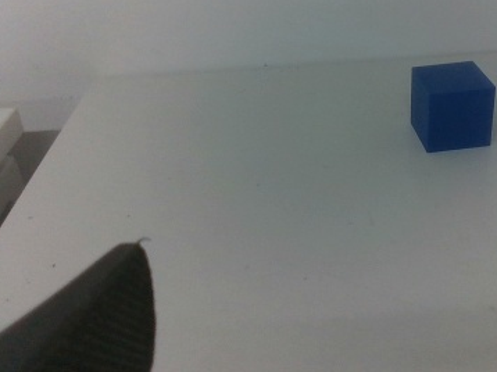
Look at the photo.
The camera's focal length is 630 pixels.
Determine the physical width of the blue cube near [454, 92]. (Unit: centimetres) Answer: Roughly 6.3 cm.
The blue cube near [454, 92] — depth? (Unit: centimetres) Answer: Maybe 45.0 cm.
